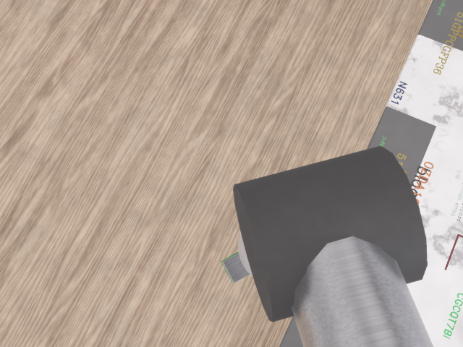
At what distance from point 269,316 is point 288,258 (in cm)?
4.9

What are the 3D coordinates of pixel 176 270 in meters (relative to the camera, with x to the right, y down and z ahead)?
(-0.143, 0.249, 1.814)

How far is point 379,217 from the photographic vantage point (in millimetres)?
355

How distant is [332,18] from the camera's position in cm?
209.7

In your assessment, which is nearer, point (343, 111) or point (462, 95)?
point (462, 95)

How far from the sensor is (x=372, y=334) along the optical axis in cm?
32.1

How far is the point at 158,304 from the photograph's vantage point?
1.78m

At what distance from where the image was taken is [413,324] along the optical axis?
1.081 feet

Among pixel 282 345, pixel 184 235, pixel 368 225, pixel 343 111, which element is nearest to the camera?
pixel 368 225

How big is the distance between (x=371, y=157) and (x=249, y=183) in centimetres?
6.7

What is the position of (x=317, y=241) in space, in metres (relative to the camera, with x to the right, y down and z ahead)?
(0.043, 0.034, 0.352)

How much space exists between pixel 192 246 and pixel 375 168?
149.1cm

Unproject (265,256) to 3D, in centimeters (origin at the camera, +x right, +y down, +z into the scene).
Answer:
(1.7, 4.2, 35.0)

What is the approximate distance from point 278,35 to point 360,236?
70.01 inches

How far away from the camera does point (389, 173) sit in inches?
14.38

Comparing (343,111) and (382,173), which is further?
(343,111)

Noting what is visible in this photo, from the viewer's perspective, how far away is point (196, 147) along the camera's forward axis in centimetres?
194.3

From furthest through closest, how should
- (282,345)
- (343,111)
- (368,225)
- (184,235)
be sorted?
(343,111) > (184,235) > (282,345) > (368,225)

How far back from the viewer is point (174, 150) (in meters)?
1.94

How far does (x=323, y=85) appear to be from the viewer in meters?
2.01

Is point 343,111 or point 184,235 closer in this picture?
point 184,235

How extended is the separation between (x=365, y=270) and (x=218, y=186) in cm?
156.2

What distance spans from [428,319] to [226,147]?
114.9cm
